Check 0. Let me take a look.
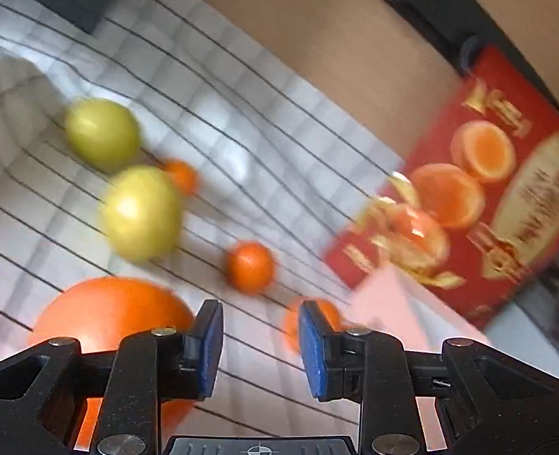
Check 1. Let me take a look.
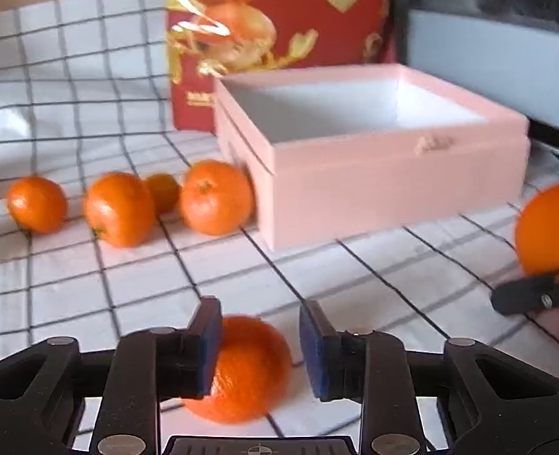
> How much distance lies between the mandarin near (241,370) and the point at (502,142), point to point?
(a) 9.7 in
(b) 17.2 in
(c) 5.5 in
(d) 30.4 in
a
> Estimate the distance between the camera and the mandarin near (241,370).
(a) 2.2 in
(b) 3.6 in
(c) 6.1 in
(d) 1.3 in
c
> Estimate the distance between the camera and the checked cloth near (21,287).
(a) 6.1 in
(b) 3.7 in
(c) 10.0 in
c
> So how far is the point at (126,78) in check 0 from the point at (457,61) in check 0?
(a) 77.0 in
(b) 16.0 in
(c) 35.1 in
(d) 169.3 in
b
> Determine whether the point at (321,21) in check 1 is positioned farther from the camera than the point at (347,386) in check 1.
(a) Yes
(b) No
a
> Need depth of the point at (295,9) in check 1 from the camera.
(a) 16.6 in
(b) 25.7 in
a
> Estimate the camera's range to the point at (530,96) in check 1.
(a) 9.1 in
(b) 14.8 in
b
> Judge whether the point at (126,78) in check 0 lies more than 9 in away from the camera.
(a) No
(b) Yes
b
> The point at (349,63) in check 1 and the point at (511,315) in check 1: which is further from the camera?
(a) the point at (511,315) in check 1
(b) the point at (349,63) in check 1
b
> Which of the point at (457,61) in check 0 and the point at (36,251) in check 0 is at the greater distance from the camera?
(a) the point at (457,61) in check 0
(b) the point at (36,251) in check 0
a
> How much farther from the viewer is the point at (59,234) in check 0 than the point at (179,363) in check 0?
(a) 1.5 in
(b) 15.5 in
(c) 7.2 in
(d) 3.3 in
c
